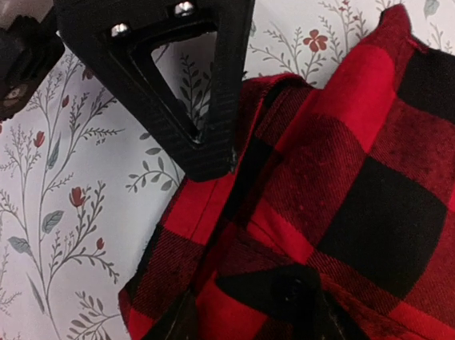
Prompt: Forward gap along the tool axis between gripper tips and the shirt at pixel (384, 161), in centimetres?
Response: 1.5 centimetres

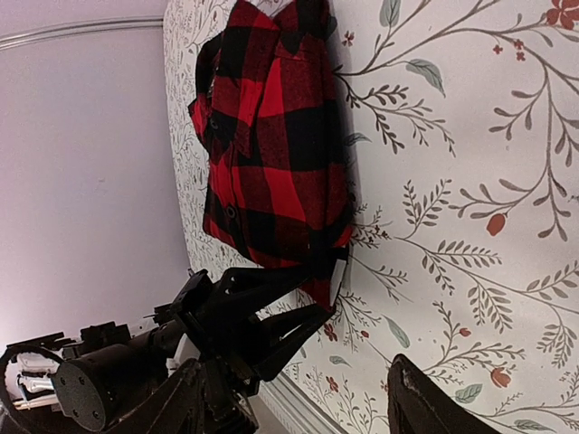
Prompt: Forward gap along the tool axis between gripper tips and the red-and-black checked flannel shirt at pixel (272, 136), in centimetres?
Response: 14.8 centimetres

